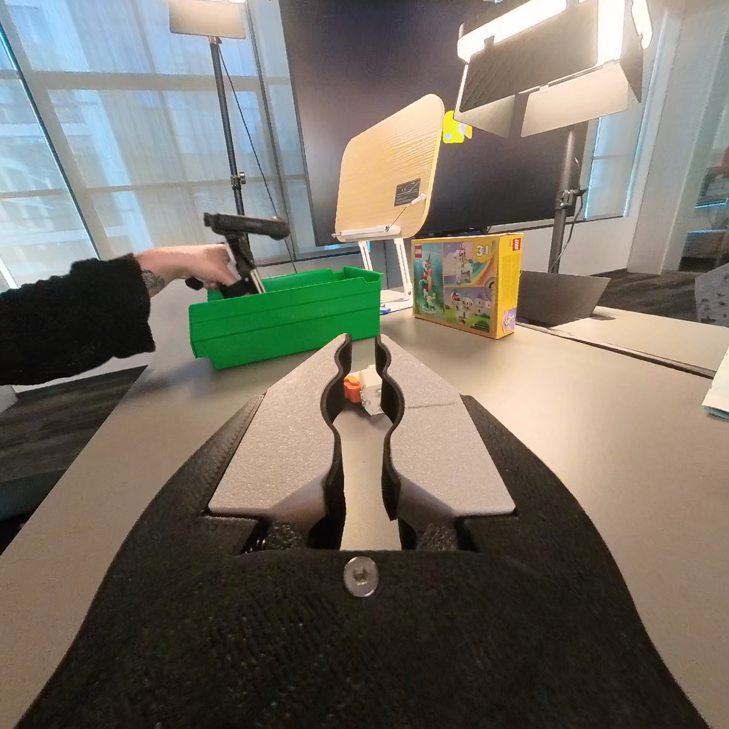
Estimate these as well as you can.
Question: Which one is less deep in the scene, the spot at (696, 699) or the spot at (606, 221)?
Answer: The nearer one is the spot at (696, 699).

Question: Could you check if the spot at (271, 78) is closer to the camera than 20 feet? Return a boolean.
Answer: true

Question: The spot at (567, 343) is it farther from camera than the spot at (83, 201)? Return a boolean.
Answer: false

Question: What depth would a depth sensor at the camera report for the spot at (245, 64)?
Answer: The camera is 7.6 feet from the spot at (245, 64).

